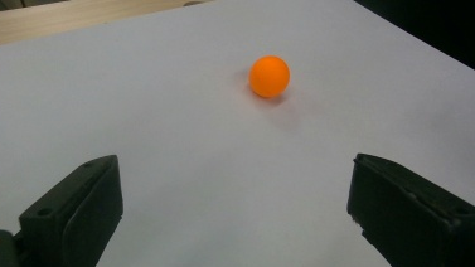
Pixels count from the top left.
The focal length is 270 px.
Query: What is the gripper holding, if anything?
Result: Nothing.
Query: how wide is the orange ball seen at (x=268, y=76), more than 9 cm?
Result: No
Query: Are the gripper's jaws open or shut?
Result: The gripper's jaws are open.
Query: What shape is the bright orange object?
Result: The bright orange object is round, like a ball.
